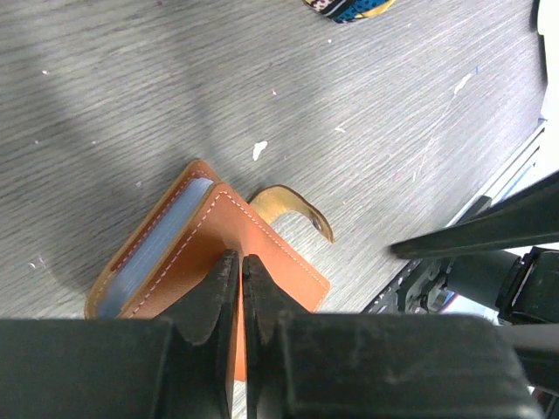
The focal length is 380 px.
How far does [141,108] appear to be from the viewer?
0.132 m

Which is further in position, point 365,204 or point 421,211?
point 421,211

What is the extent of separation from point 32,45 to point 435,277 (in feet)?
1.342

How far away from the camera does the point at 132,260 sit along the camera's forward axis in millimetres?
139

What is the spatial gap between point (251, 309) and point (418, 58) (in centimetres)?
23.9

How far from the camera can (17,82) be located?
0.334 feet

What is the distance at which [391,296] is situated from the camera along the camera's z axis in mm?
373

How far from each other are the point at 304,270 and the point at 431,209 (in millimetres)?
237

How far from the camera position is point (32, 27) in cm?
10.0

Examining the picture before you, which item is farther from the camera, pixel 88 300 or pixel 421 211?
pixel 421 211

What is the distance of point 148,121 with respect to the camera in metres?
0.135

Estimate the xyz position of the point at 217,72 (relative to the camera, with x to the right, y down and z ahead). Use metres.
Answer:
(-0.025, -0.055, 0.150)

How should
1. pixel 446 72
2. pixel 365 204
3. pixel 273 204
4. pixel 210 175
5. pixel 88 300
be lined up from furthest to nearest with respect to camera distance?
pixel 446 72 > pixel 365 204 > pixel 273 204 > pixel 210 175 > pixel 88 300

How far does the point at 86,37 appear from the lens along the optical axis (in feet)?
0.365

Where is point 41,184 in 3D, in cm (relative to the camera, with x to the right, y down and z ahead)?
(-7.7, -0.8, 11.5)

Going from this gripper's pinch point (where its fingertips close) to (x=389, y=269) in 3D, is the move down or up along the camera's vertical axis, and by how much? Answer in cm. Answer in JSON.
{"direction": "down", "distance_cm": 3.5}

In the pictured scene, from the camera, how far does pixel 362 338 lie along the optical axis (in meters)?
0.033

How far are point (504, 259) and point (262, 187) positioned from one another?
1.024 ft

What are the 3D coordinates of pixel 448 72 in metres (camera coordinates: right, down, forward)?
(0.130, -0.106, 0.305)

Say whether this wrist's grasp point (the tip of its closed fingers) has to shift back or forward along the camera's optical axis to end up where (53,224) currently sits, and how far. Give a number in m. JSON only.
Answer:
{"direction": "back", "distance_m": 0.027}

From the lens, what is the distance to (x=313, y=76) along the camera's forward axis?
0.633 ft

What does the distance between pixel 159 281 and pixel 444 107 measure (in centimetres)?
28.3

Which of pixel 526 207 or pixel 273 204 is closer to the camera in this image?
pixel 526 207

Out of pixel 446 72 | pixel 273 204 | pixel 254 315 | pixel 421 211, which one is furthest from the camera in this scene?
pixel 421 211

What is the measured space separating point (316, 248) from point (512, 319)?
242 mm

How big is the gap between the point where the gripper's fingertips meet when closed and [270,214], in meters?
0.051

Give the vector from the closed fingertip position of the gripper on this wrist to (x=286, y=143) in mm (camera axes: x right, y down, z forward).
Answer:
(20, -52, 46)
